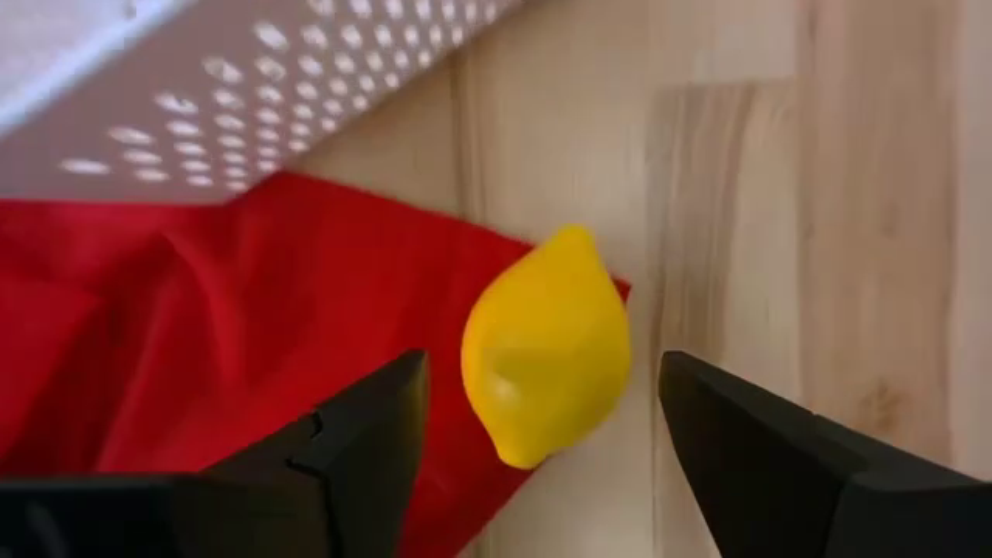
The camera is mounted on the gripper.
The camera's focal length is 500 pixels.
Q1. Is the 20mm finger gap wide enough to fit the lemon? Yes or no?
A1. No.

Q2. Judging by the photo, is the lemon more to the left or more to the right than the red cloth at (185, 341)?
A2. right

